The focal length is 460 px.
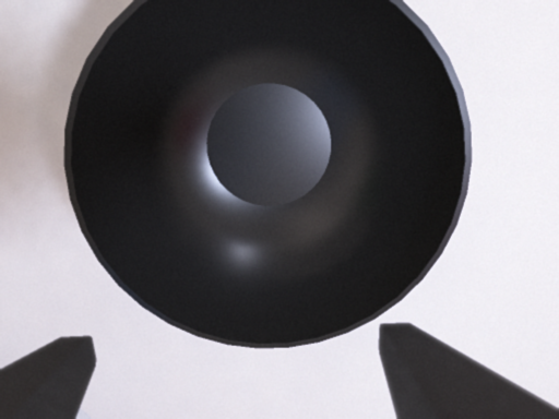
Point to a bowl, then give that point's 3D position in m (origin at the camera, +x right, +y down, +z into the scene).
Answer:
[268, 163], at (-0.007, -0.027, 0.267)

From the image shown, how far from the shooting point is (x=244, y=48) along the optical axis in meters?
0.237

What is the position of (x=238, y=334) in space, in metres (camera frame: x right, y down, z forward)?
(-0.021, 0.064, 0.234)

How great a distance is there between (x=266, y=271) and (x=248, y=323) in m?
0.036

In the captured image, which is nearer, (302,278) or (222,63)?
(222,63)

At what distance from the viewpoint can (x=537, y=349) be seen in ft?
1.065

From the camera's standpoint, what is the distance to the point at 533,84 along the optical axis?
0.261 metres

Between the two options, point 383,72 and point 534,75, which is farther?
point 534,75

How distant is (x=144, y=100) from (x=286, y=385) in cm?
21.8

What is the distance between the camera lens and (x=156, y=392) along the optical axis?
325 mm

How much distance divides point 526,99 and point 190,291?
0.219 meters

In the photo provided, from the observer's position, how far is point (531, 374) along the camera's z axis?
33.2cm

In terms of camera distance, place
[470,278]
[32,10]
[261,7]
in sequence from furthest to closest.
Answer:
1. [470,278]
2. [32,10]
3. [261,7]

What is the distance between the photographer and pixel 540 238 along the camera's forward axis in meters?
0.295

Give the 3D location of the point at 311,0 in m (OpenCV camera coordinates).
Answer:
(0.014, -0.094, 0.206)

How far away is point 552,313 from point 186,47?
0.293 metres

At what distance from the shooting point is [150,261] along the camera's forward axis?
0.238 m

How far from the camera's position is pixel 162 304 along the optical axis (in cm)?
22.6
